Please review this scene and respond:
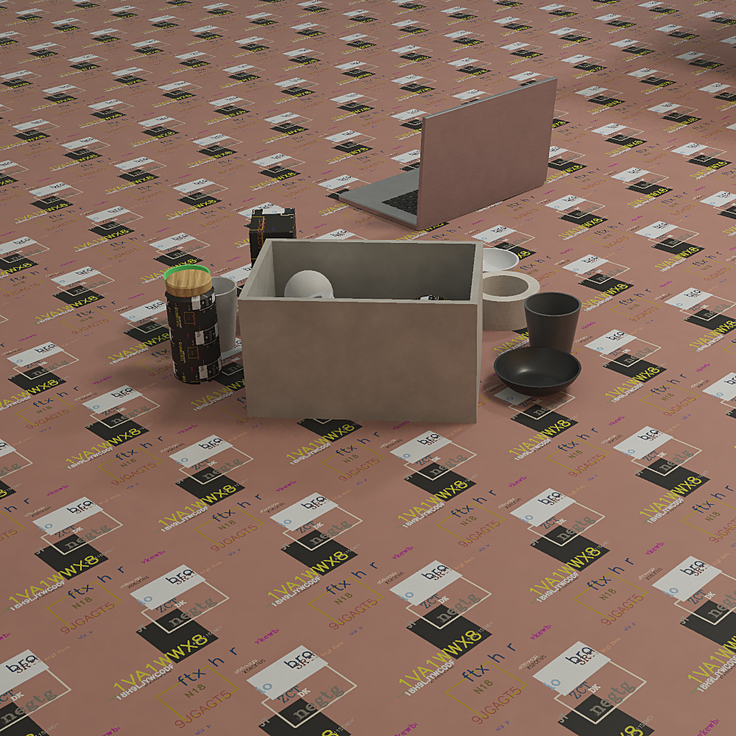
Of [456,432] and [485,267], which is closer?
[456,432]

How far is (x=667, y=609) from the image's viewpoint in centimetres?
135.3

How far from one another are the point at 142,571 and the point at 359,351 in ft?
1.338

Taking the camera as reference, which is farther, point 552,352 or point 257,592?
point 552,352

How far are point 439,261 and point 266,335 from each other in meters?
0.282

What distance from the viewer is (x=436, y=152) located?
2215 millimetres

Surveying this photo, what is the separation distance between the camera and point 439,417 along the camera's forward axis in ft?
5.571

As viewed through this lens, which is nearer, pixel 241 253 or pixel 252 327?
pixel 252 327

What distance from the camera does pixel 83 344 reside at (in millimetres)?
1935

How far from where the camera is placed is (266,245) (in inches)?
70.98

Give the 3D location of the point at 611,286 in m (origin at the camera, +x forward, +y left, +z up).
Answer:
(2.051, -0.380, 0.127)

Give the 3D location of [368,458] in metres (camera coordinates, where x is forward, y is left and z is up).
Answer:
(1.629, 0.000, -0.113)

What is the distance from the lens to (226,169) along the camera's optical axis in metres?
2.592

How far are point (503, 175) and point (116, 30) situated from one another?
1691 mm

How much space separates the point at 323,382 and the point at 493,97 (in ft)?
2.584

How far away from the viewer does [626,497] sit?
1.536m

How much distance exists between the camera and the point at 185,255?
221.8 cm
